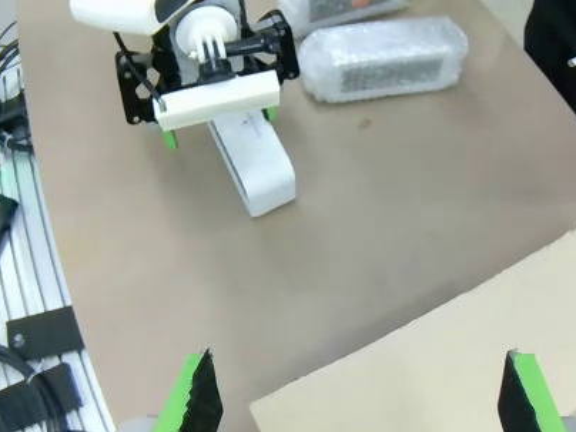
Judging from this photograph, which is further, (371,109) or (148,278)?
(371,109)

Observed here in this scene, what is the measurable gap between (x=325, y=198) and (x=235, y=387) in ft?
0.67

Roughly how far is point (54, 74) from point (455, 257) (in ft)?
1.75

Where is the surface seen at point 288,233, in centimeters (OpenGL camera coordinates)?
(0.1, -1.7, -50.4)

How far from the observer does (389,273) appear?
1.581 feet

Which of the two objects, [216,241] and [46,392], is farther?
[46,392]

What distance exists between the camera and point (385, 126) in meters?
0.55

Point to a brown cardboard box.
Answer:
[474,361]

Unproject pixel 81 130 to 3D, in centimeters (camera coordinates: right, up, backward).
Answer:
(-24.4, 10.0, -57.0)

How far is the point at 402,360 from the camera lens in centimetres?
32.8

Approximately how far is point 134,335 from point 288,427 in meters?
0.22

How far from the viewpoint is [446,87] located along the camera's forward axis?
22.13 inches

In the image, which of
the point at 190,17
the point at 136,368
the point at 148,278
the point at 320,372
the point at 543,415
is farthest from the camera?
the point at 148,278

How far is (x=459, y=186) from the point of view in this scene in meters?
0.51

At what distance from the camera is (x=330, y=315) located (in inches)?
18.47

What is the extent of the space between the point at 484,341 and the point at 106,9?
323 millimetres

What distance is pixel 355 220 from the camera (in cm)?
50.5

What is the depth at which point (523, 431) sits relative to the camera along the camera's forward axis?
0.11 meters
